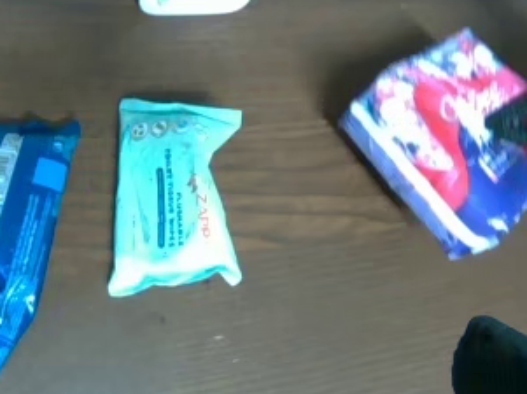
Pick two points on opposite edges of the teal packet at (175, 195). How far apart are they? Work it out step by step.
True size ≈ 11.8 cm
Edge pixels: (175, 104), (175, 284)
Size in the image = 284 - 104 = 180 px
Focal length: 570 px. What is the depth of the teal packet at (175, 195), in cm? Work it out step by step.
Distance = focal length · true size / size in the image = 570 · 11.8 / 180 = 37.4 cm
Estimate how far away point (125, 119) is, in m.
0.386
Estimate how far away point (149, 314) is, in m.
0.363
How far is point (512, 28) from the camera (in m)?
0.519
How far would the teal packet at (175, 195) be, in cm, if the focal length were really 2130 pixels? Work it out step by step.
Distance = focal length · true size / size in the image = 2130 · 11.8 / 180 = 139.6 cm
